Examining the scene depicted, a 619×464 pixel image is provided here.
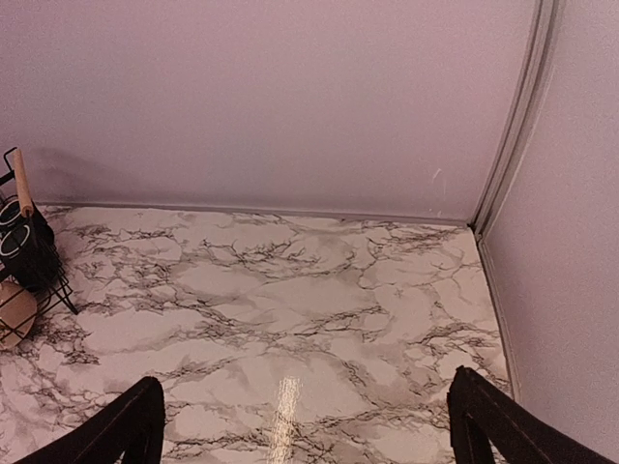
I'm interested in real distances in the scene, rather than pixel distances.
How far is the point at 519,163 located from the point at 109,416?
0.56 metres

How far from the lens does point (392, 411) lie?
0.34 m

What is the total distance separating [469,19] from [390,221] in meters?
0.35

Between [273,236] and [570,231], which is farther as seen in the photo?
[273,236]

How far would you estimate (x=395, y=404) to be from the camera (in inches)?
13.65

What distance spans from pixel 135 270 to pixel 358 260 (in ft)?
1.18

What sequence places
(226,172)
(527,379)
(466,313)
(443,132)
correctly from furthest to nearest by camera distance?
(226,172)
(443,132)
(466,313)
(527,379)

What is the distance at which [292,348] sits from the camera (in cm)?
40.6

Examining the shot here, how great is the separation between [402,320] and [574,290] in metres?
0.23

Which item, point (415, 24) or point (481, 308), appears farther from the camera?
point (481, 308)

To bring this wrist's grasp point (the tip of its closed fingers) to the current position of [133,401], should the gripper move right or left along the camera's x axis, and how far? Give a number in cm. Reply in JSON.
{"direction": "left", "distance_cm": 4.7}

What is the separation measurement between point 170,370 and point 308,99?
41.6cm

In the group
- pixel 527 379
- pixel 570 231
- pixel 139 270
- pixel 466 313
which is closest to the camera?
pixel 570 231

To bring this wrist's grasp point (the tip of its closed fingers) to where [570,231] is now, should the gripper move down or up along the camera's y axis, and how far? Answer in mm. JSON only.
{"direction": "up", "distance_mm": 49}

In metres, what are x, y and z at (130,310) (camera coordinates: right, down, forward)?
(-0.256, 0.121, 0.444)

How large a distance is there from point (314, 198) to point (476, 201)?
0.964ft

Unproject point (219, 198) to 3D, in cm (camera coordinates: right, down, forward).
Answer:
(-15.2, -5.7, 60.2)

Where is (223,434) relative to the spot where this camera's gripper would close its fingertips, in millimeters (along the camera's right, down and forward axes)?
(-89, 182, 231)

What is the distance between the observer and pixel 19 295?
381mm

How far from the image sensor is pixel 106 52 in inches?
16.18

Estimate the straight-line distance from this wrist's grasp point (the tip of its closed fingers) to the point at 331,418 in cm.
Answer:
29.7

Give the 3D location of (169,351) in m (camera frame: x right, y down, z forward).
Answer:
(-0.175, 0.162, 0.402)

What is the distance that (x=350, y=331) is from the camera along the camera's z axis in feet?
1.38

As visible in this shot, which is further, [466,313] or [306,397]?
[466,313]

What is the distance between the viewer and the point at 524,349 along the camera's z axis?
14.50 inches

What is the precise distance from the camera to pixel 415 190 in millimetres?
545

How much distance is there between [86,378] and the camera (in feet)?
1.19
